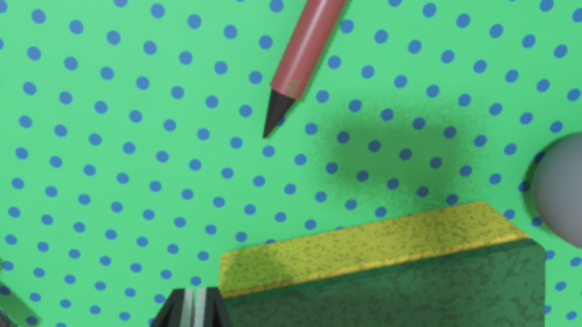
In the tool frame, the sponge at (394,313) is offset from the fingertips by 5.9 centimetres right, 1.7 centimetres down and 1.7 centimetres forward.
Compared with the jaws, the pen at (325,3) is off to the right.
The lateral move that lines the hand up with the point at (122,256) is 3.2 centimetres left.
